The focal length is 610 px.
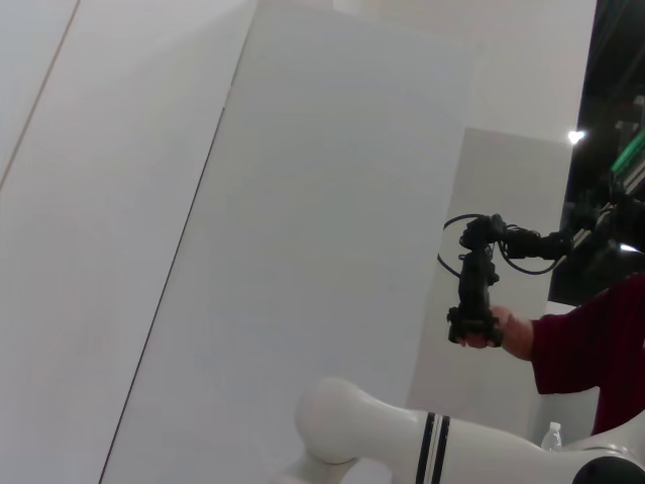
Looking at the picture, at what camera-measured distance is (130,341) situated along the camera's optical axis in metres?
0.83

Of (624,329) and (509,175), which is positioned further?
(509,175)

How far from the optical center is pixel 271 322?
0.90m

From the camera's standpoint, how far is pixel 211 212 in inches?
36.85

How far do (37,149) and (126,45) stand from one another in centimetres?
18.1

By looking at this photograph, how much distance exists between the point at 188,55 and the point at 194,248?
0.28 metres

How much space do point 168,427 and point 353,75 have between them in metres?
0.62

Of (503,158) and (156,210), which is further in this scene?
(503,158)

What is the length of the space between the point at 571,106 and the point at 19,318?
1.95 metres

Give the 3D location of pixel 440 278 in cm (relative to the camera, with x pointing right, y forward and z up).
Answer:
(37.9, 197.6, -11.7)

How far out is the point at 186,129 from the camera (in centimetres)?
87.7

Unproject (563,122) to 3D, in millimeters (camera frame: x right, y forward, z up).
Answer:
(805, 2082, 398)

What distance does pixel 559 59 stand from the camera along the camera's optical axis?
214.4cm

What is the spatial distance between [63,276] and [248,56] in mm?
522

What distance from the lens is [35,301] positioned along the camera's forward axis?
2.052 ft

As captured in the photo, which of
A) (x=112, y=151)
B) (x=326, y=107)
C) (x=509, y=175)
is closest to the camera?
(x=112, y=151)

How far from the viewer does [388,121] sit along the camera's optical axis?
3.308ft

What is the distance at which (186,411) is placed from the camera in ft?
2.83

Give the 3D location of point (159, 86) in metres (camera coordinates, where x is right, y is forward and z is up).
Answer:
(-0.207, 0.787, 0.198)

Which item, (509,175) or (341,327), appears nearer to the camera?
(341,327)

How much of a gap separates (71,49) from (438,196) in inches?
22.82

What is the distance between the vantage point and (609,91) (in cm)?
503.2

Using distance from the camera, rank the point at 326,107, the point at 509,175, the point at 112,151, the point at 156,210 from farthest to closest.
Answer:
1. the point at 509,175
2. the point at 326,107
3. the point at 156,210
4. the point at 112,151
